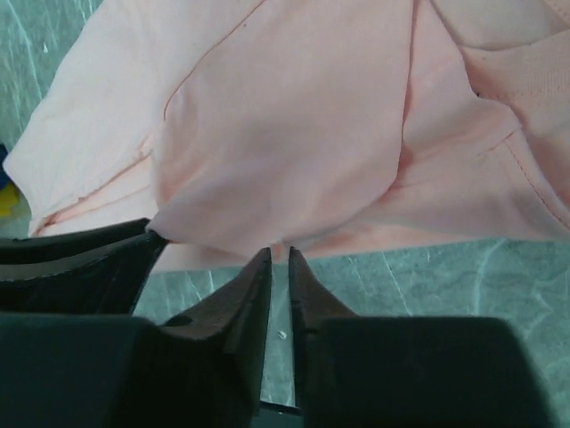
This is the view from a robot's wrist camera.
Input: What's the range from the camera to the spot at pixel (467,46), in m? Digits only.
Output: 0.149
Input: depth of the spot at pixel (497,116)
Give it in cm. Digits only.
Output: 14.7
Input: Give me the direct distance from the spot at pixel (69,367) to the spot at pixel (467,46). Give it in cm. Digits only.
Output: 17.4
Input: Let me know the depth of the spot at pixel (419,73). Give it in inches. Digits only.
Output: 6.5
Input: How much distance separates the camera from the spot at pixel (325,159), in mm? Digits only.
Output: 199
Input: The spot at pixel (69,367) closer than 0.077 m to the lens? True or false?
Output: True
